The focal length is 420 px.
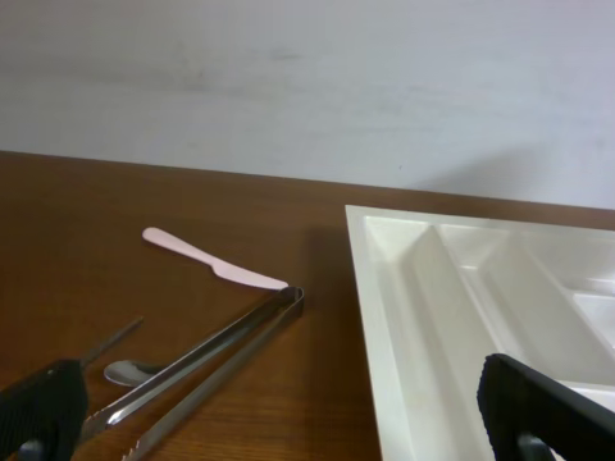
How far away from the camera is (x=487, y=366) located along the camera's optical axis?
0.312 ft

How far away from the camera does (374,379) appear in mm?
242

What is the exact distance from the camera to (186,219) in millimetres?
489

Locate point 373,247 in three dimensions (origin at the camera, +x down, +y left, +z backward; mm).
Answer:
(18, -69, -444)

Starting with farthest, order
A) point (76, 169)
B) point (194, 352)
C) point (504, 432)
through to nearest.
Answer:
1. point (76, 169)
2. point (194, 352)
3. point (504, 432)

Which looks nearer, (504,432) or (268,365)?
(504,432)

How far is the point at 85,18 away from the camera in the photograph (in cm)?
53.4

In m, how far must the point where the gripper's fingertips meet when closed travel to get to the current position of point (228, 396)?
0.209

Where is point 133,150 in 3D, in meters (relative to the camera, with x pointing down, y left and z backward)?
(-0.121, 0.263, -0.617)

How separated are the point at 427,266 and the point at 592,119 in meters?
0.371

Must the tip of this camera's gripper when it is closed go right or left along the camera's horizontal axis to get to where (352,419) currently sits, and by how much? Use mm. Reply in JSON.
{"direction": "right", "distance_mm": 36}

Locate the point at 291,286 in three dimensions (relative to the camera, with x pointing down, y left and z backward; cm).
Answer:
(5.3, 1.6, -39.9)

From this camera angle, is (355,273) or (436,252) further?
(436,252)

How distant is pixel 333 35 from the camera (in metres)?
0.541

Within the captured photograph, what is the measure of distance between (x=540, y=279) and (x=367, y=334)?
0.652 ft

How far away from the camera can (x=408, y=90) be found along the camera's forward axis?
22.50 inches

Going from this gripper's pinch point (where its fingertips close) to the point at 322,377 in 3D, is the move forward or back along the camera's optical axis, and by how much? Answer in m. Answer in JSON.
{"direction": "forward", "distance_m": 0.211}

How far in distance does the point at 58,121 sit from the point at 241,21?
1.019ft

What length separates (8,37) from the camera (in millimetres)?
545

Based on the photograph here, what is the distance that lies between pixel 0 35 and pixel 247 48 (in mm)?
342

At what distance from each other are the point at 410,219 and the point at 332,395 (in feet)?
0.710

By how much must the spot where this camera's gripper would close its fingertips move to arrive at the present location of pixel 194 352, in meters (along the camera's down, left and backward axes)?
(0.058, 0.079, -0.212)

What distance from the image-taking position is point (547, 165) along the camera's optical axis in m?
0.618

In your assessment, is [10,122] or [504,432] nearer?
[504,432]

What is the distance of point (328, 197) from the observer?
1.909 feet

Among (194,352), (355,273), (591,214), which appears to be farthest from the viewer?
(591,214)

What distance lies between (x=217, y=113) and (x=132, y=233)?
23.1cm
